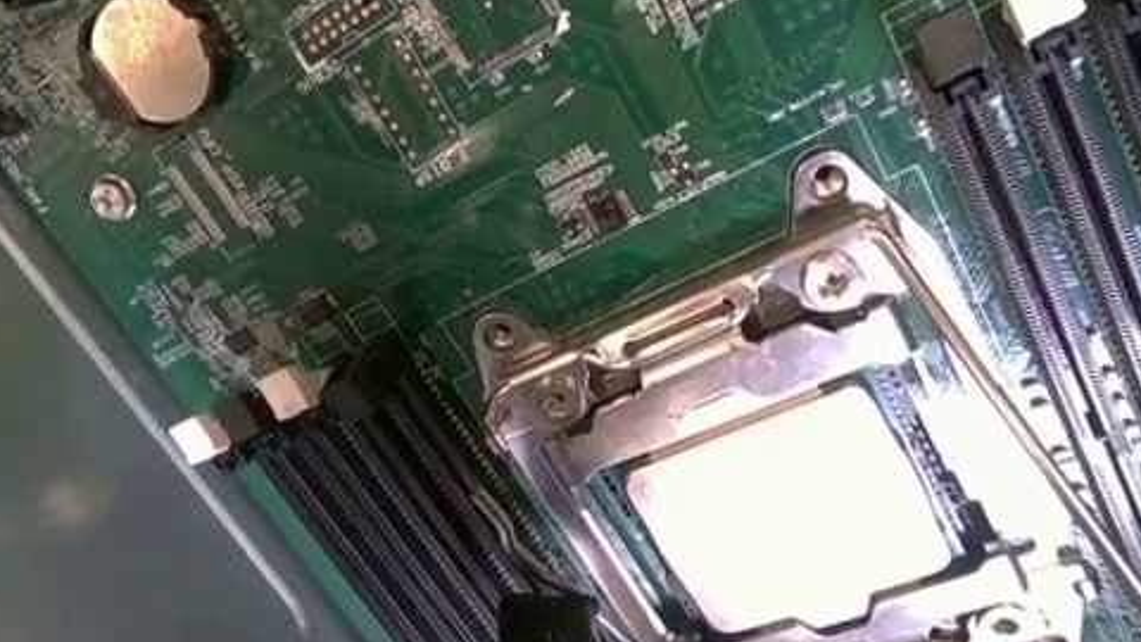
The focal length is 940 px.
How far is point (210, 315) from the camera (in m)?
0.17
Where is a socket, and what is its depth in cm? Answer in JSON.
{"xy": [795, 443], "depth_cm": 14.7}
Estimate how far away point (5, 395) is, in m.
0.15
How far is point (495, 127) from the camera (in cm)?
14.2
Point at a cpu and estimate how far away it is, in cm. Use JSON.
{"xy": [795, 500], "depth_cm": 15.1}
